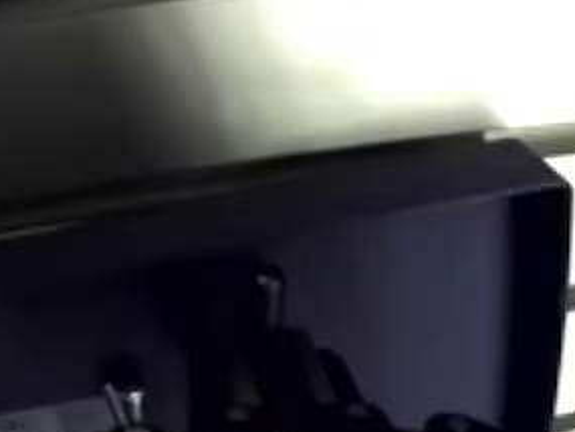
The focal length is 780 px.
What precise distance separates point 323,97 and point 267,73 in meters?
0.01

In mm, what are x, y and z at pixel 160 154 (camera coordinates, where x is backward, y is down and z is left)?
(-179, -14, 29)

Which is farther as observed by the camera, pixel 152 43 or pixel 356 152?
pixel 356 152

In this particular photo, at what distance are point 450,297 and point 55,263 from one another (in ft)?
0.34

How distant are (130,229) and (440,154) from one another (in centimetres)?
7.7

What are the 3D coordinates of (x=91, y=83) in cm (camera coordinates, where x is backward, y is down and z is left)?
(-16.8, -3.0, 4.3)

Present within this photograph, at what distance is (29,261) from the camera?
16.6 centimetres

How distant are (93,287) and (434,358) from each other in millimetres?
96

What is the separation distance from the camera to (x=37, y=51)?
0.16m

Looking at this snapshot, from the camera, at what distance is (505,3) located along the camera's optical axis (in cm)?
17.8

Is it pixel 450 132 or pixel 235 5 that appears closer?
pixel 235 5

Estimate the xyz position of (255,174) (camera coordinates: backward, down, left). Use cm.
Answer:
(-18.6, -1.0, 0.8)

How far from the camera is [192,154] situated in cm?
18.0

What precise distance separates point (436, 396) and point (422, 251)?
0.05 m

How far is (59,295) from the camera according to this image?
18.3 centimetres

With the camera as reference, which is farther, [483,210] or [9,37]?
[483,210]

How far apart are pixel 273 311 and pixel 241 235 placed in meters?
0.02

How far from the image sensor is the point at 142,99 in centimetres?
17.3

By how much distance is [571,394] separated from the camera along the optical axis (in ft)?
0.78

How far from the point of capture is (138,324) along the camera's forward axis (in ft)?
0.62

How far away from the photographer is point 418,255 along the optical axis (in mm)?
197
